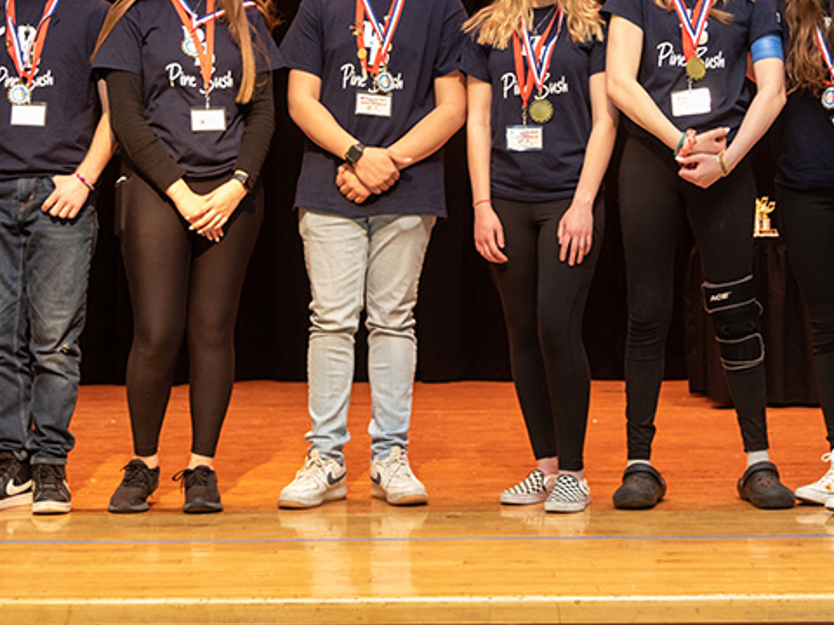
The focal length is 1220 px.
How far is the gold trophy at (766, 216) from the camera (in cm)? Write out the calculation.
Opposite edges: (766, 196), (766, 238)
True size ≈ 18.7 cm
Size in pixels = 238 − 196 = 42 px
Depth = focal length × true size / size in pixels = 1220 × 18.7 / 42 = 543.2 cm
